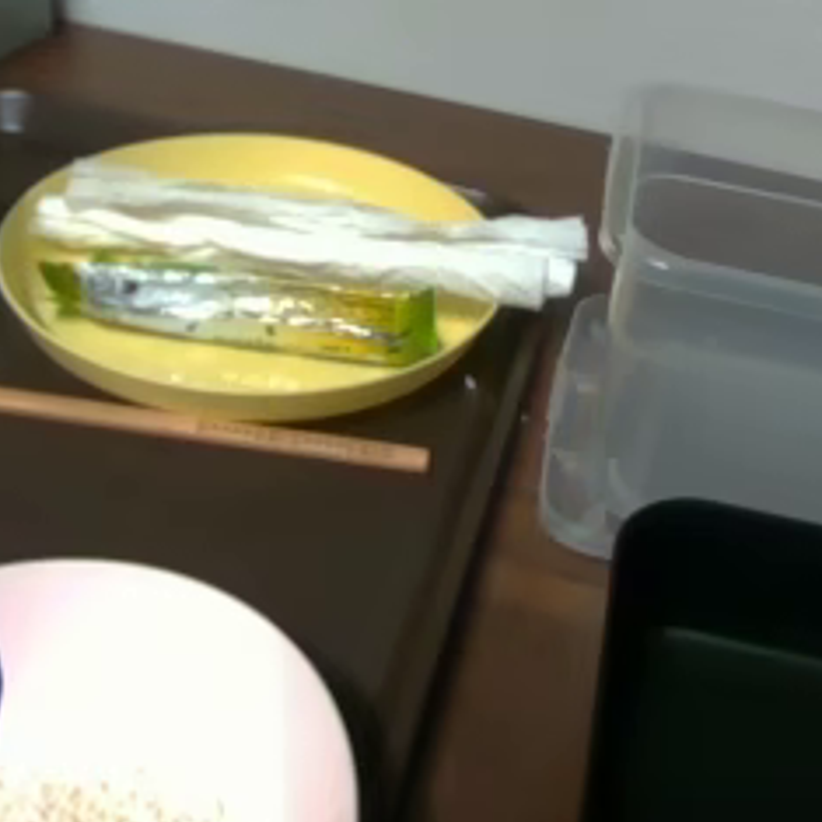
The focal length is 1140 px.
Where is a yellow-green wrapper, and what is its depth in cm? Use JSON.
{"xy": [211, 306], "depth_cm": 37.9}
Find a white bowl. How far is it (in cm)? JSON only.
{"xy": [166, 694], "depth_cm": 26.1}
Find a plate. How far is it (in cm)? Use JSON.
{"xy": [180, 376], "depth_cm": 37.7}
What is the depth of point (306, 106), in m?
0.582
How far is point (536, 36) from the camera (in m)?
0.591
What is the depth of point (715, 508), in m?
0.309
